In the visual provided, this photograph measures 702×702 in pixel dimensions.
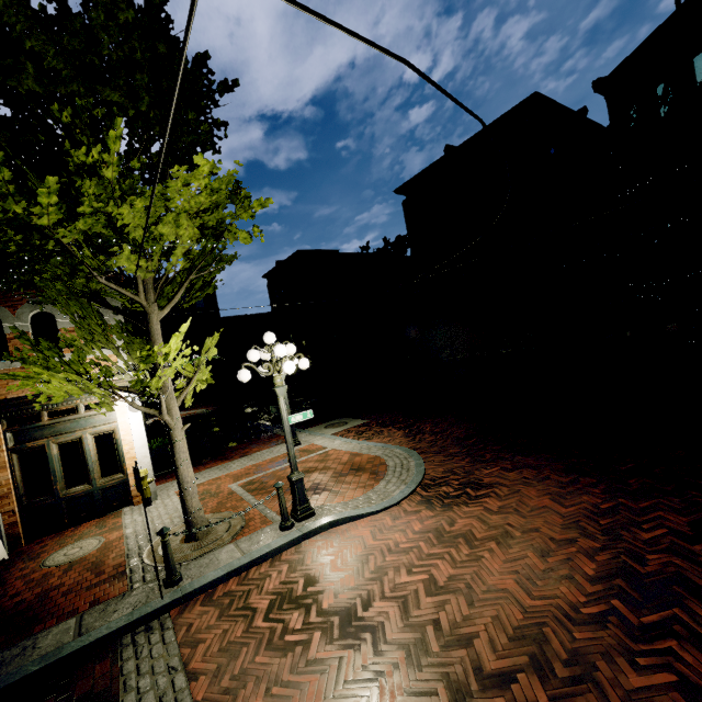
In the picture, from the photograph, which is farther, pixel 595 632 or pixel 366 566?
pixel 366 566

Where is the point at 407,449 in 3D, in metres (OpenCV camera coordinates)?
(1.64, 2.84, 10.16)

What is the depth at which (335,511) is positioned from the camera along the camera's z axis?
22.7ft

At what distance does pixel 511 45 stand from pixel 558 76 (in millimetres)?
12570

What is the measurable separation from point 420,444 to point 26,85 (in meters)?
10.9

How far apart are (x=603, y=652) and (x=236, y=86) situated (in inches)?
334

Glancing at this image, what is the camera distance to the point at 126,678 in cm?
402

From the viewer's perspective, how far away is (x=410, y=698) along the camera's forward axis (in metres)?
3.22

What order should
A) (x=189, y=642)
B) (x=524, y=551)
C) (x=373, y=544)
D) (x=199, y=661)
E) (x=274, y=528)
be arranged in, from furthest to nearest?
(x=274, y=528) > (x=373, y=544) > (x=524, y=551) > (x=189, y=642) > (x=199, y=661)

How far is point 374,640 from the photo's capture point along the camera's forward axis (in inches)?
154

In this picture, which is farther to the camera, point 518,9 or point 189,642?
point 518,9

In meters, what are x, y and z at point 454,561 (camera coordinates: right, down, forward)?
(1.48, 3.00, 5.01)

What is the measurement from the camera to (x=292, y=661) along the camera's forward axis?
12.6 feet

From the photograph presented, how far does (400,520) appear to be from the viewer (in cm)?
639

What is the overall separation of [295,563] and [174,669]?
1993mm

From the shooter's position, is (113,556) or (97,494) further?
(97,494)

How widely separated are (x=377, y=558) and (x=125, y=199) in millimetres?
6527

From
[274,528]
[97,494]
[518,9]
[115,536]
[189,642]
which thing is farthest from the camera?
[518,9]

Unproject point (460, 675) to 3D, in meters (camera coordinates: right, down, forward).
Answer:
(1.04, 3.09, 3.35)

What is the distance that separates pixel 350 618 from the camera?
4.30 meters

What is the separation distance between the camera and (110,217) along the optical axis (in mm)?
5098

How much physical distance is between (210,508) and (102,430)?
371 cm

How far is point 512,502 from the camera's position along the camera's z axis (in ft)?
20.7
